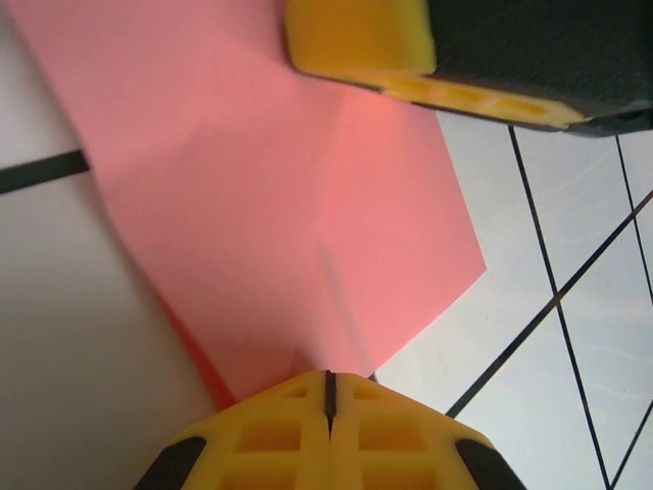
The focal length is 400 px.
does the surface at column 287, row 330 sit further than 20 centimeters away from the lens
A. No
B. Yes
A. No
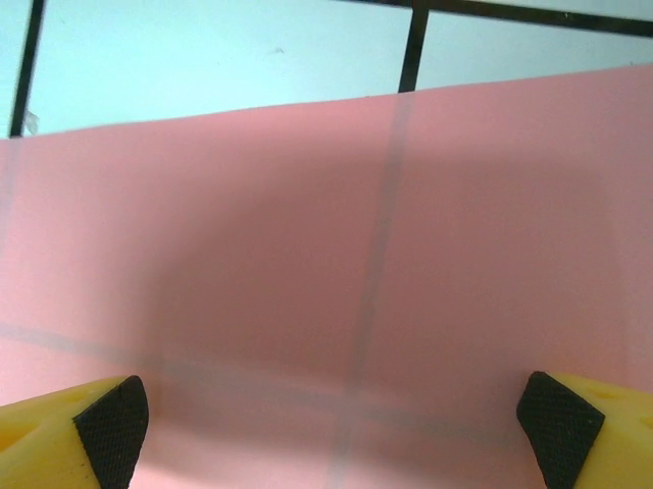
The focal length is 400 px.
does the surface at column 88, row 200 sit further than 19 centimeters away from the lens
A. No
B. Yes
A. No
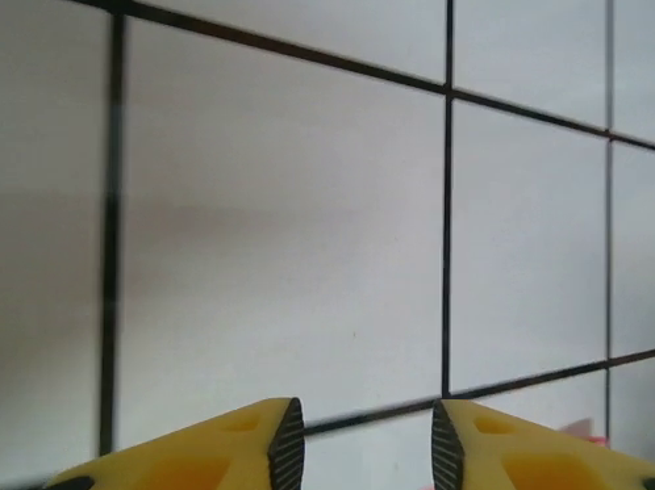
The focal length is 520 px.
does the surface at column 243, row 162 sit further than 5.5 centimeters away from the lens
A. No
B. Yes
B. Yes
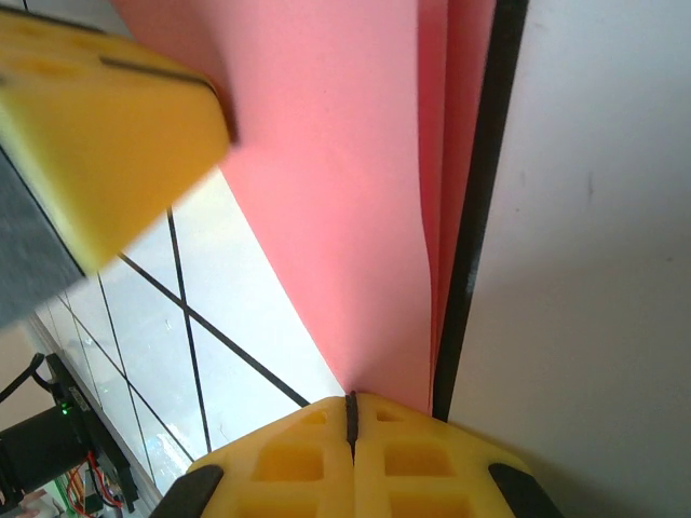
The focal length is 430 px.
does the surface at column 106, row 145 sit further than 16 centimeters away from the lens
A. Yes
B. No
B. No
